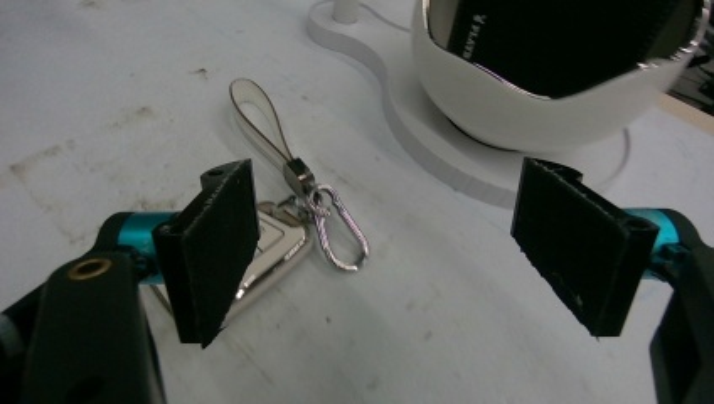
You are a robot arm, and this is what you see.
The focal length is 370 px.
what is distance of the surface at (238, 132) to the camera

0.223 metres

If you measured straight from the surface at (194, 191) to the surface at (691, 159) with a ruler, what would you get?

0.332 metres

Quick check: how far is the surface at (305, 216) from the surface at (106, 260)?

0.112 metres

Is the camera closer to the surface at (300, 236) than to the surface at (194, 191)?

Yes

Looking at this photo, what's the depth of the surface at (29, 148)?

0.198 metres

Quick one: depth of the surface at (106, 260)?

0.068 metres

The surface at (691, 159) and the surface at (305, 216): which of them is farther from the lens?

The surface at (691, 159)

